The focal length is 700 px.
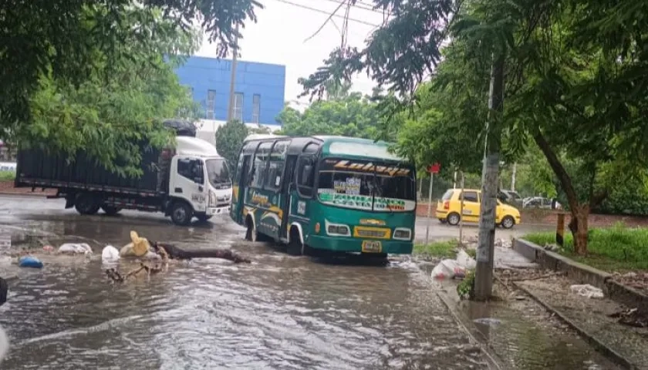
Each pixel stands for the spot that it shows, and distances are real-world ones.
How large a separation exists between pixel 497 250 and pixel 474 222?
12.9m

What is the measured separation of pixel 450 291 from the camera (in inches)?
519

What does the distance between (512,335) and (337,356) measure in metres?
2.69

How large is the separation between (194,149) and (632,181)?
49.7 ft

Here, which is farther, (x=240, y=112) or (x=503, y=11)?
(x=240, y=112)

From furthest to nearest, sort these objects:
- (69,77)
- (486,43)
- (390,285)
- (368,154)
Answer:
(368,154)
(390,285)
(69,77)
(486,43)

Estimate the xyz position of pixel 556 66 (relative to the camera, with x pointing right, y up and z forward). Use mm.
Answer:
(2437, 1241, 7379)

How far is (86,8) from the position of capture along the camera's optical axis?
9.41 metres

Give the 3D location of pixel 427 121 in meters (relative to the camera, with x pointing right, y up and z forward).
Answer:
(2.48, 1.52, 16.83)

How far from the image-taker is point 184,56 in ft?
84.0

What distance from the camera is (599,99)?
6.14 m

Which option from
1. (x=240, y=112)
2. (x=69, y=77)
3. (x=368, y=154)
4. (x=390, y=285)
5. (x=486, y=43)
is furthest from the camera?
(x=240, y=112)

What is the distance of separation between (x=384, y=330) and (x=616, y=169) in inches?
304

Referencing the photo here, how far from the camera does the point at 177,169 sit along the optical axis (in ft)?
83.1

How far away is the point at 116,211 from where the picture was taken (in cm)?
2797

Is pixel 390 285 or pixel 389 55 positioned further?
pixel 390 285

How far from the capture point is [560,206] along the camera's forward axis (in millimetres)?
38562

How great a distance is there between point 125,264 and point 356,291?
500 cm

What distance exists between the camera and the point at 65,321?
9102 mm

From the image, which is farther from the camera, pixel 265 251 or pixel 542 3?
pixel 265 251

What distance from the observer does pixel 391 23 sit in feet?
26.5

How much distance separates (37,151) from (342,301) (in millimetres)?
18372

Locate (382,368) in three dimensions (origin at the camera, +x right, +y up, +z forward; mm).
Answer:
(635, -1999, 7684)
